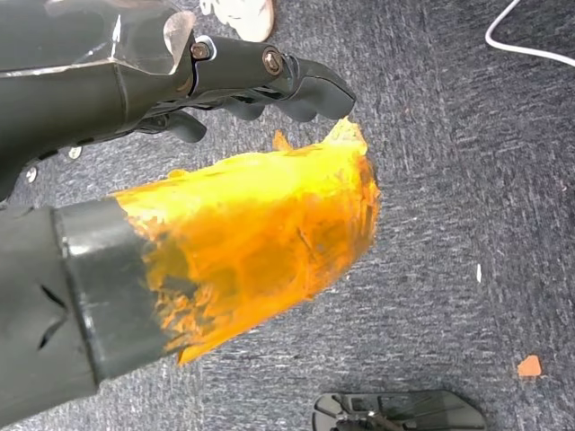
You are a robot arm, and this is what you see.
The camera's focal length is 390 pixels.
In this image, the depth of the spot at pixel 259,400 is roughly 65 cm.
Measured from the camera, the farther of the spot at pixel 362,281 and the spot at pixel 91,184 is the spot at pixel 91,184.
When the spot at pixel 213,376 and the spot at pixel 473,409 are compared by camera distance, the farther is the spot at pixel 213,376.
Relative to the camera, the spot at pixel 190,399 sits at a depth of 71 cm.
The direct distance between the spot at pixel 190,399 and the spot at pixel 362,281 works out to 39 cm.
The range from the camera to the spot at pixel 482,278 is 55 cm.
